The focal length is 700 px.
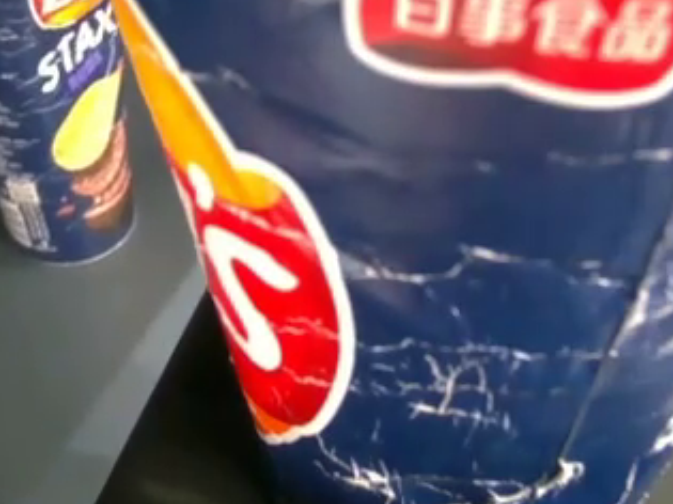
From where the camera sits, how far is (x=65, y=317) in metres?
0.332

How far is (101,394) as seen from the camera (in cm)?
31.2

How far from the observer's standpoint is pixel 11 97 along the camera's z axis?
25.2cm

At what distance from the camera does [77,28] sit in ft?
0.801

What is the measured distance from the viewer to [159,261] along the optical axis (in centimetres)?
36.6

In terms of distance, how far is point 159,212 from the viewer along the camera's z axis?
1.270 feet

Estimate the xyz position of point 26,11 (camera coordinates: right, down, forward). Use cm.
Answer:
(-10.1, -7.9, 22.7)

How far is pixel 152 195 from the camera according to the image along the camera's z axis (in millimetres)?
394

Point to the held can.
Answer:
(522, 159)

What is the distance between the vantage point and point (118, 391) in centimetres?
31.4

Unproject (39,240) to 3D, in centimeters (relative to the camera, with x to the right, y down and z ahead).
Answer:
(-13.9, -0.6, 32.9)
